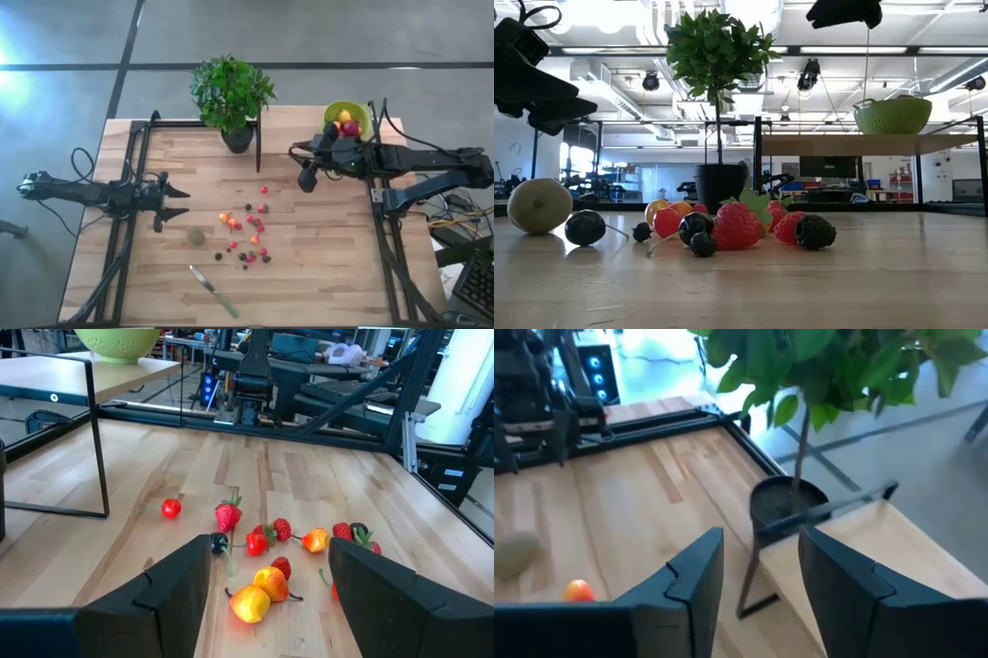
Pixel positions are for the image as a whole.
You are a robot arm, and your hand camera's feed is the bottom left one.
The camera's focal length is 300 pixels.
The berries at (255, 545) lies roughly two hundred thirty-five millimetres from the fingertips.
